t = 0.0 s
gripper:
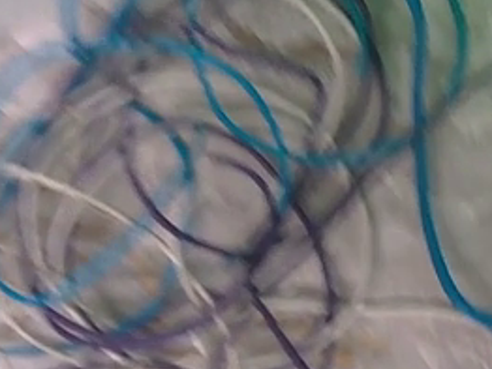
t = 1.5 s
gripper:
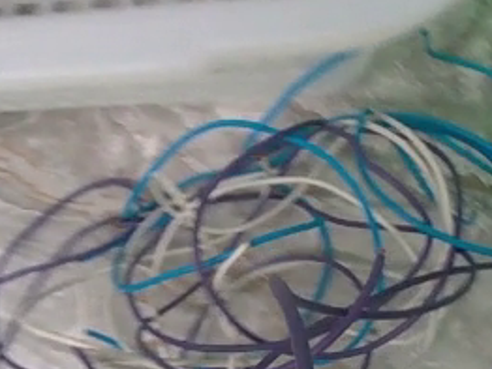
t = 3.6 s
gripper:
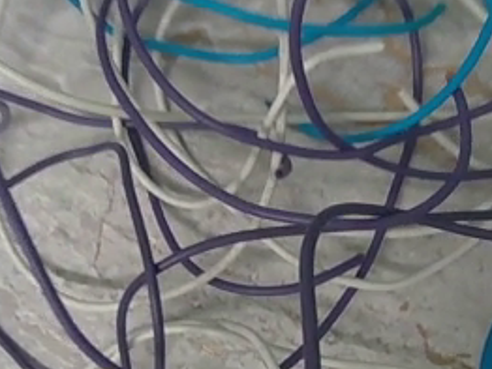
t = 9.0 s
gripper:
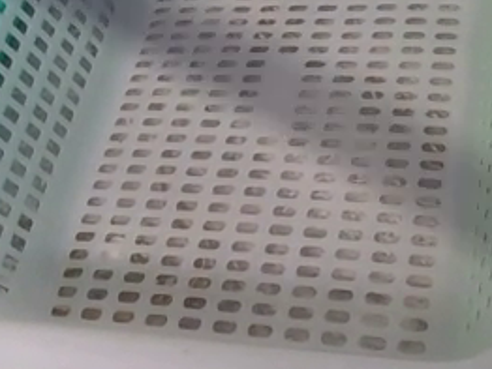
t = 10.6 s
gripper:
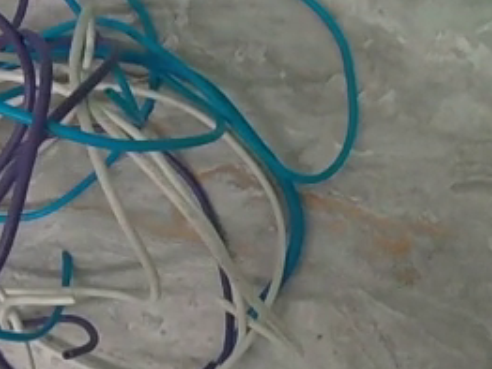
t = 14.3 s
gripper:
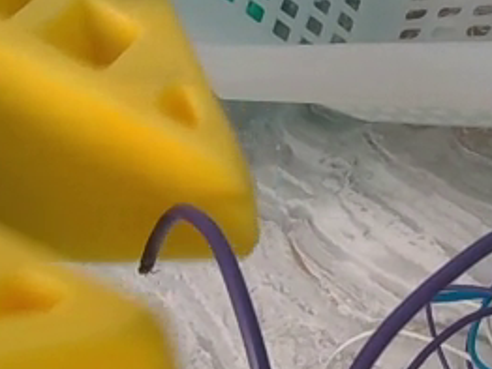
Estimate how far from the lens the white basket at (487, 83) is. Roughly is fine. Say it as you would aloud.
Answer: six inches
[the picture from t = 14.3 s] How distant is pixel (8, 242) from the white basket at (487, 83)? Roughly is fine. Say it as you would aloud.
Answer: five inches
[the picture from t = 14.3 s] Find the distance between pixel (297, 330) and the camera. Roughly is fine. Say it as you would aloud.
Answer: eleven inches
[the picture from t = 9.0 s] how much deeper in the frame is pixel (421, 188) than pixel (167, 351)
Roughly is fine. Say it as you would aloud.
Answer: five inches
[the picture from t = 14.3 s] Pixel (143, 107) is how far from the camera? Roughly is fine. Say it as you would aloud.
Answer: three inches
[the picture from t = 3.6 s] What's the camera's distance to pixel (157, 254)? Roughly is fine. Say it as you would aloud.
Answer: six inches
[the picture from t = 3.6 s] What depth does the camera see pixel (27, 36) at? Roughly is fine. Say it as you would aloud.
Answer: seven inches
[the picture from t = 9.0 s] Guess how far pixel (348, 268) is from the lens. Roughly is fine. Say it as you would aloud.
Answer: twelve inches
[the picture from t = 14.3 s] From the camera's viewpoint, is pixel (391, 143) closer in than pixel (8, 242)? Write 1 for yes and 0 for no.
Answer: 0
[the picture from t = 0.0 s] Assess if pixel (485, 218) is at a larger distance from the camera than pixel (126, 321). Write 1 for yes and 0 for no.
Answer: 0
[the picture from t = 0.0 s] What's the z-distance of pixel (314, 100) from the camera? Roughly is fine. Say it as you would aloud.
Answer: eight inches
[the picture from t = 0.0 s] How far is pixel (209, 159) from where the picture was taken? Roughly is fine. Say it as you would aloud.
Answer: eight inches
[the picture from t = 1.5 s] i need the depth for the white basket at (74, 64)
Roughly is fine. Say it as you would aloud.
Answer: six inches
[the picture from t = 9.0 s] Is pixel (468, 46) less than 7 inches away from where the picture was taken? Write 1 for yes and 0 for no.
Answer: 0
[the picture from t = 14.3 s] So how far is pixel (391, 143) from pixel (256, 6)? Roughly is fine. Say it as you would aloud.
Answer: three inches
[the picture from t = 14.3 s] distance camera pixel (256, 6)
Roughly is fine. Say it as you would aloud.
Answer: eleven inches
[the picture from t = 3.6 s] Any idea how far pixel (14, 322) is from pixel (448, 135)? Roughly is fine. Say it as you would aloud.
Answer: four inches
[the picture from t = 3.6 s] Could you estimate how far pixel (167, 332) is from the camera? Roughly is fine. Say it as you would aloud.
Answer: six inches
